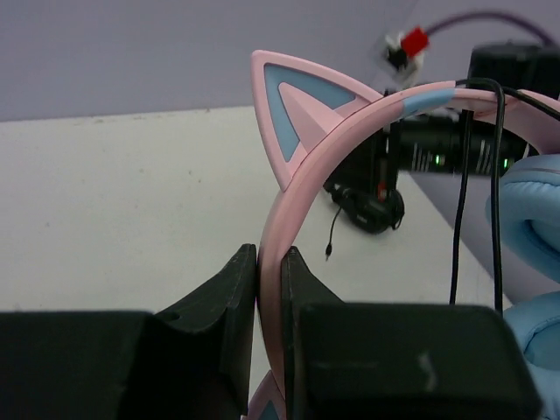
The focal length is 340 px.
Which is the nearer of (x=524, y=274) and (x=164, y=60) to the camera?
(x=164, y=60)

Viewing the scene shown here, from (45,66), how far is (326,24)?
0.56 m

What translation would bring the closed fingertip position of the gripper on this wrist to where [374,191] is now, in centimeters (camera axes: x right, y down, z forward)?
(10.8, -4.2, 23.1)

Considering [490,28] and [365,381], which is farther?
[490,28]

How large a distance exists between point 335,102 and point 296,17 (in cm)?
69.2

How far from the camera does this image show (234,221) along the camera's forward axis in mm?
638

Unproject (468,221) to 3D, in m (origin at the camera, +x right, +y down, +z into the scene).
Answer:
(0.451, 0.017, 0.822)

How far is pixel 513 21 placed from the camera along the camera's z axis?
0.68 meters

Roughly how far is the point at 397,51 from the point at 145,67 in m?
0.53

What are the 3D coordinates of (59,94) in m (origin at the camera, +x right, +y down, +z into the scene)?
(-0.409, -0.220, 0.621)

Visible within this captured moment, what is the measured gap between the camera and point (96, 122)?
0.68 metres

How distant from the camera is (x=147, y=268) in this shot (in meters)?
0.54

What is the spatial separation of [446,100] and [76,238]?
557mm

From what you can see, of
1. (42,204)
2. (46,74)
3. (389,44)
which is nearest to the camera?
(389,44)

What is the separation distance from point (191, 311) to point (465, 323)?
59mm

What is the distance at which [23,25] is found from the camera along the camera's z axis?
0.52 m

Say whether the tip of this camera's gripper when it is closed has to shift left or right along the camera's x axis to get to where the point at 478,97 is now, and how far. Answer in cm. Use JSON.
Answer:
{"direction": "right", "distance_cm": 8.7}

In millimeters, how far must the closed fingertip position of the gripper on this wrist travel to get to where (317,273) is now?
492

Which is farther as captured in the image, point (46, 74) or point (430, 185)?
point (430, 185)

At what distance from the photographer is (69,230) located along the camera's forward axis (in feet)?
1.75

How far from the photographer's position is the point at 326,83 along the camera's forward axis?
0.13 m

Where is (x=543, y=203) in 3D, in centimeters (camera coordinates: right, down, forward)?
(12.3, -0.5, 15.9)

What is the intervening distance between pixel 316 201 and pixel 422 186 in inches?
13.75

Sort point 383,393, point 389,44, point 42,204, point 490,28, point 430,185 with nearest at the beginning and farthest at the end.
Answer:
1. point 383,393
2. point 389,44
3. point 42,204
4. point 490,28
5. point 430,185

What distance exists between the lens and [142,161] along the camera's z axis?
65.5 centimetres

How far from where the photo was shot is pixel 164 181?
64.4 cm

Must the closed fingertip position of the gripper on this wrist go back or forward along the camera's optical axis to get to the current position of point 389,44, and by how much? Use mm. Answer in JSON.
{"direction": "forward", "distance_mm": 141}
